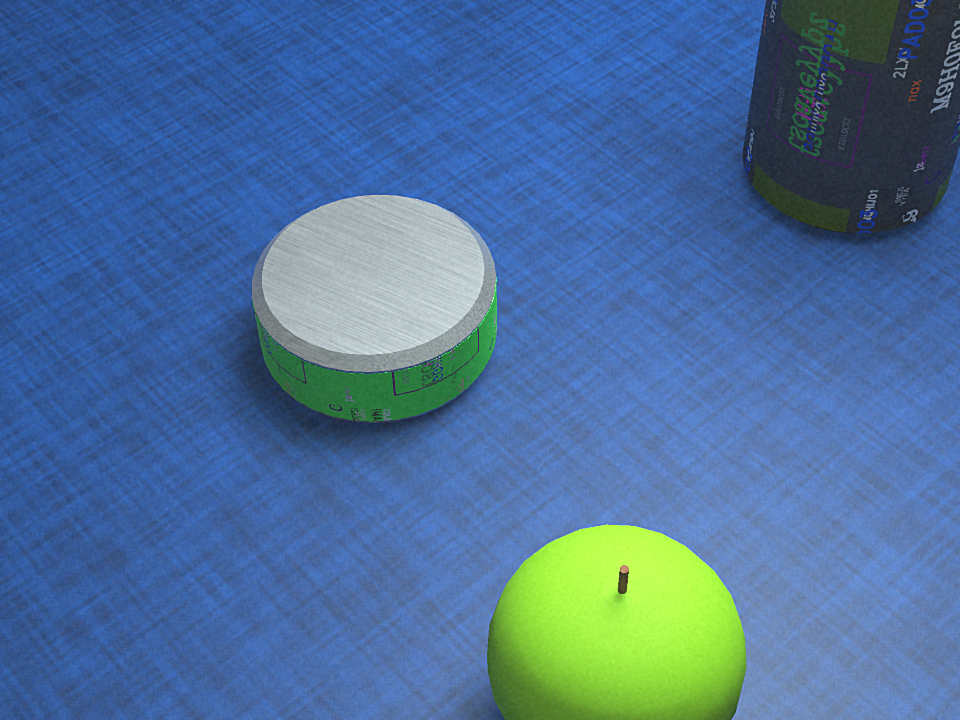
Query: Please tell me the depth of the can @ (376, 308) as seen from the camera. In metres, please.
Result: 0.506
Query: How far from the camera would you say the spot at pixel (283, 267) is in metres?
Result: 0.520
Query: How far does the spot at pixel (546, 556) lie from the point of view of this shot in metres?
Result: 0.412
